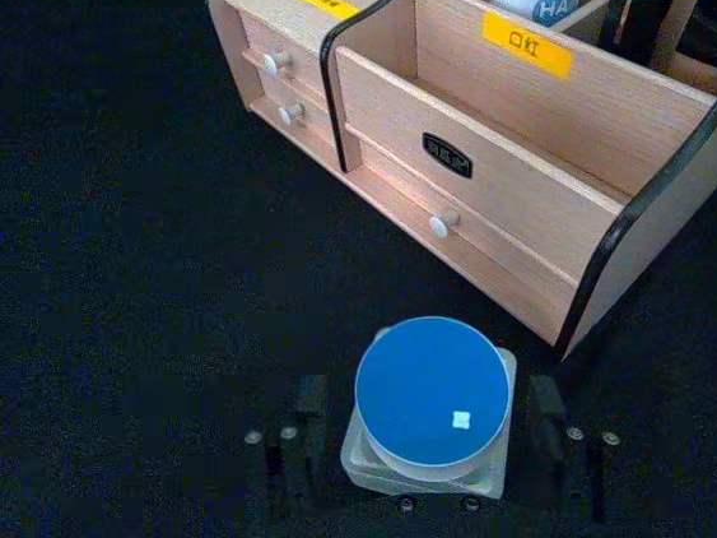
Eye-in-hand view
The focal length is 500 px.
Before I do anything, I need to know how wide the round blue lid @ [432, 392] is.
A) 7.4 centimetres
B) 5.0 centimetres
B)
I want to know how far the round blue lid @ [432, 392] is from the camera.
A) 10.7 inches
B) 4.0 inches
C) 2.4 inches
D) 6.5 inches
D)
